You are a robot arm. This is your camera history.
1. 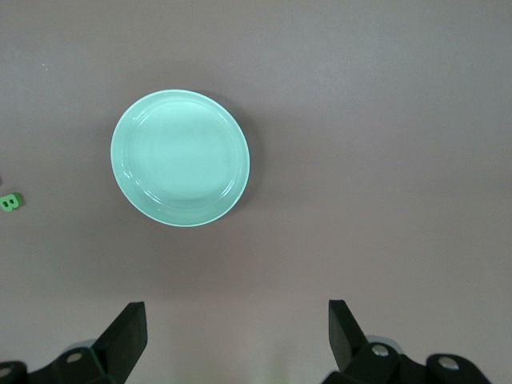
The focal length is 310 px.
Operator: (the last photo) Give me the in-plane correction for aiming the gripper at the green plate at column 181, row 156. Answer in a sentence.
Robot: Aligning the claw with the green plate at column 181, row 156 in the gripper's frame takes 9.9 cm to the left and 7.8 cm up.
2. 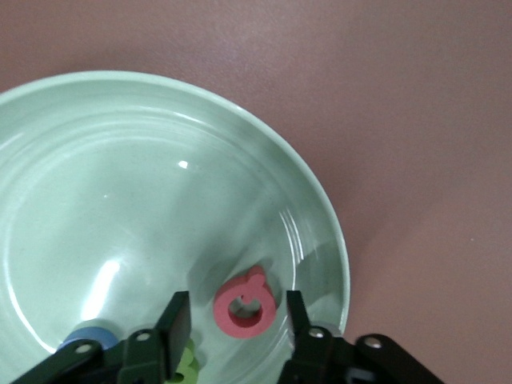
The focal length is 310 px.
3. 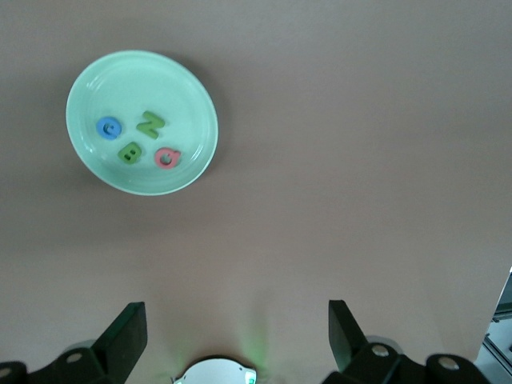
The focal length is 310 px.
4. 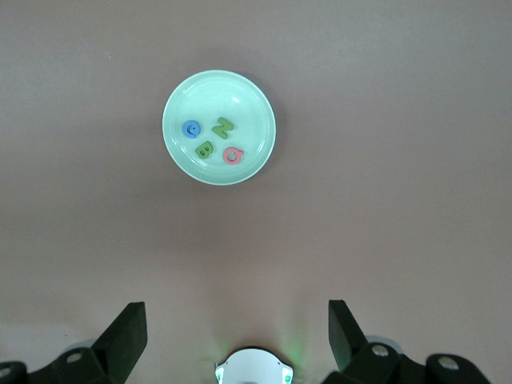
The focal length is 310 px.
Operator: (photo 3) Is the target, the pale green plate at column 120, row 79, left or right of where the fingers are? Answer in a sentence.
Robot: Horizontally, the pale green plate at column 120, row 79 is offset from the gripper to the left.
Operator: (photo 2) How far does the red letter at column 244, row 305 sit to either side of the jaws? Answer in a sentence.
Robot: Seen from the wrist camera, the red letter at column 244, row 305 is offset from the fingertips by 0.4 cm to the right.
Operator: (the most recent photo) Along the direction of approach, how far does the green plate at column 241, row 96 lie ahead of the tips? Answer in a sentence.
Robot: Along the tool axis, the green plate at column 241, row 96 sits beyond the tool tip by 39.6 cm.
